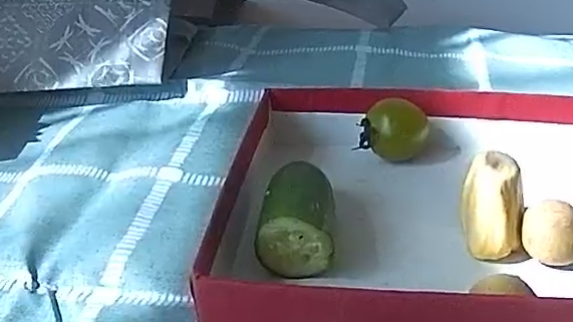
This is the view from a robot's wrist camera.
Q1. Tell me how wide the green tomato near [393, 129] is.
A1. 3.5 centimetres

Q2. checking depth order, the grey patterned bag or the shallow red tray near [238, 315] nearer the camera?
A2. The shallow red tray

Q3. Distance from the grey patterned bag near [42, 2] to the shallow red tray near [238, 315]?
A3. 33.2 centimetres

